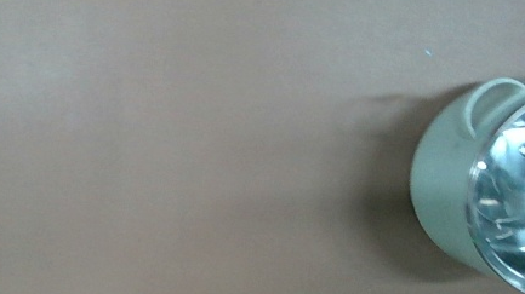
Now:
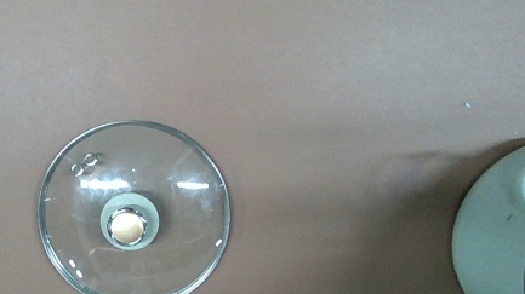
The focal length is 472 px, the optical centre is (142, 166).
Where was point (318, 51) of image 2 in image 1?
[292, 1]
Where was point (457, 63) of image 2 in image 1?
[418, 13]
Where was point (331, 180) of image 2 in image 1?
[303, 122]
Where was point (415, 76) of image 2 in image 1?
[380, 25]
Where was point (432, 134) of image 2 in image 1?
[395, 79]
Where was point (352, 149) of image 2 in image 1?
[322, 92]
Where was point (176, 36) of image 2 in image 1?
out of view
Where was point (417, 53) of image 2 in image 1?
[382, 4]
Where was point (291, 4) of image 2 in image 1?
out of view
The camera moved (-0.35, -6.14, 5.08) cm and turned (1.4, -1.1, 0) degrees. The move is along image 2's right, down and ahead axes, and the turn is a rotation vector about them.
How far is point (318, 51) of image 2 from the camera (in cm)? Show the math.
In image 1: (292, 1)
Lens distortion: small
With the camera's turn undone = (292, 1) rotated by (-1.4, 1.1, 0) degrees = (301, 13)
Shift in y = 13 − 51 = -38 px
Pixels from centre = 13 − 166 = -153 px
Depth = (focal length × move down − pixels from centre × move ahead) / shift = (472 × (-6.14) − (-153) × 5.08) / (-38) = (-2898.08 − (-777.24)) / (-38) = -2120.84 / (-38) = 55.8 cm
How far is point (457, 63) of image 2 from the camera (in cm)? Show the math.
In image 1: (418, 13)
Lens distortion: small
With the camera's turn undone = (418, 13) rotated by (-1.4, 1.1, 0) degrees = (428, 24)
Shift in y = 24 − 63 = -39 px
Pixels from centre = 24 − 166 = -142 px
Depth = (focal length × move down − pixels from centre × move ahead) / shift = (472 × (-6.14) − (-142) × 5.08) / (-39) = (-2898.08 − (-721.36)) / (-39) = -2176.72 / (-39) = 55.8 cm
